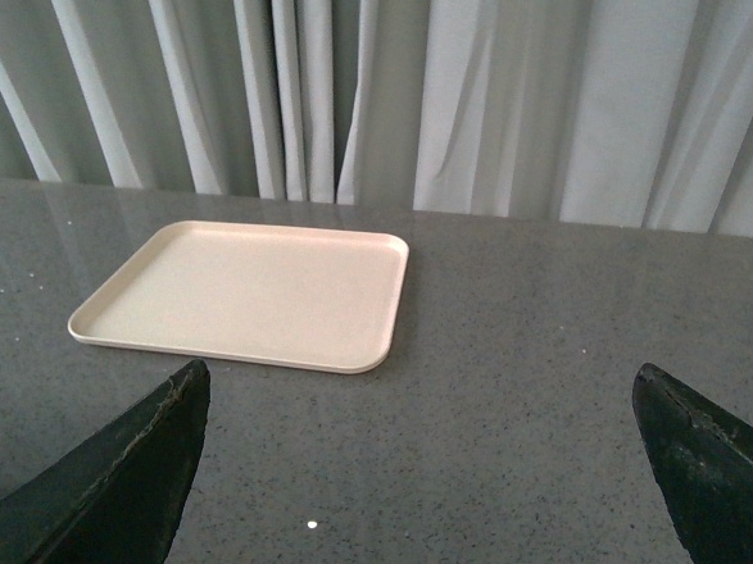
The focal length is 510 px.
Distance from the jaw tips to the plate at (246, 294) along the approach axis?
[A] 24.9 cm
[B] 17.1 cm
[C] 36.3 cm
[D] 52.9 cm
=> [C] 36.3 cm
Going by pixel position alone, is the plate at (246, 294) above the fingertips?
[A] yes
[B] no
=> [A] yes
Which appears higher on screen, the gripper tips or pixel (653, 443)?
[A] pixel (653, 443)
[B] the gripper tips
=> [B] the gripper tips
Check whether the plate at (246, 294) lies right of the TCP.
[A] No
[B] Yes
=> [A] No
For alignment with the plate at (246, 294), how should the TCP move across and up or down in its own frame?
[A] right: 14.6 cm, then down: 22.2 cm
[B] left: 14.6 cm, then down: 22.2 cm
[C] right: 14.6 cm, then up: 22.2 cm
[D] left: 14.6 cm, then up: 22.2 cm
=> [B] left: 14.6 cm, then down: 22.2 cm
